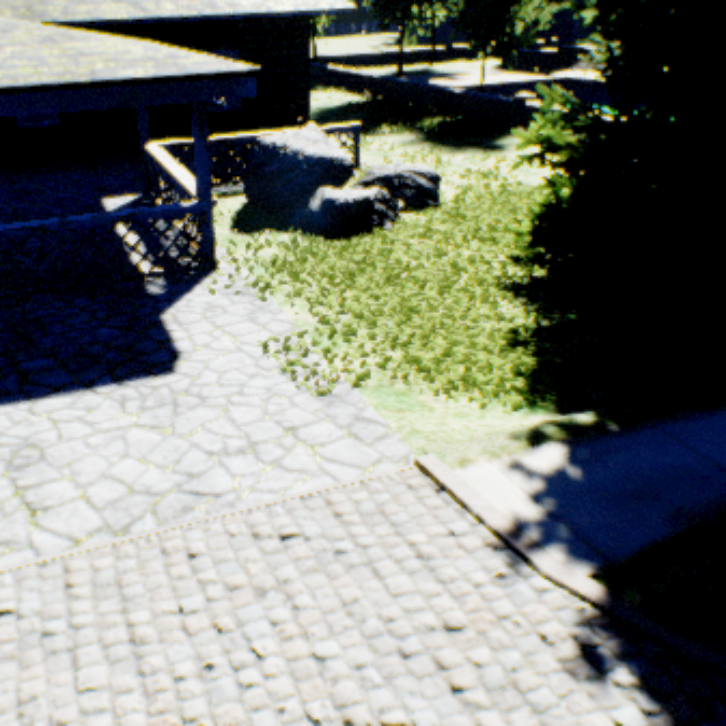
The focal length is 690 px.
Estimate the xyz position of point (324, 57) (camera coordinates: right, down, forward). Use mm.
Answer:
(-2243, -16890, 36973)

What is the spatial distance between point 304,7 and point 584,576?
16.0 meters

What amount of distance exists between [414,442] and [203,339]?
3.14m

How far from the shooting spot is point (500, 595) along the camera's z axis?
5.03 m

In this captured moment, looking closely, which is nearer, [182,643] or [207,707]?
[207,707]

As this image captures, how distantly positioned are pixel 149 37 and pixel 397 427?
48.1 ft

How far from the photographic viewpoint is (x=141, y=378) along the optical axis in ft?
24.5

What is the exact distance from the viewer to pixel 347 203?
11.8 m

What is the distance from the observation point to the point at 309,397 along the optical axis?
23.8 ft

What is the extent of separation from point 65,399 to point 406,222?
286 inches

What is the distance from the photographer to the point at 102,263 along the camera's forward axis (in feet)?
31.6

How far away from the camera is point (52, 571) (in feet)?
16.2

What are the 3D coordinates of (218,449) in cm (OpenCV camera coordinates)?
(-138, 79, 639)

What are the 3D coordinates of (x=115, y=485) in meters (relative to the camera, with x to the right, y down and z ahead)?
(-2.18, 1.07, 5.84)

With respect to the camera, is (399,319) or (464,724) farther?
(399,319)

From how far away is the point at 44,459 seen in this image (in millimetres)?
6086

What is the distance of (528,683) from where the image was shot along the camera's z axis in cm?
446

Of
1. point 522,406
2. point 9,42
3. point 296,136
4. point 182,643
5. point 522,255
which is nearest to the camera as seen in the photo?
point 182,643

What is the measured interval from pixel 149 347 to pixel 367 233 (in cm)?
525

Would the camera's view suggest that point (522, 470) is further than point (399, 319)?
No

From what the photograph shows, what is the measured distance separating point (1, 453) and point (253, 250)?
5.99 m

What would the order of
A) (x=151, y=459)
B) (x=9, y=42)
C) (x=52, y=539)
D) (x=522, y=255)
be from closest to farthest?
(x=52, y=539) → (x=151, y=459) → (x=9, y=42) → (x=522, y=255)

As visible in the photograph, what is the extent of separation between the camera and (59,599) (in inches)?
185
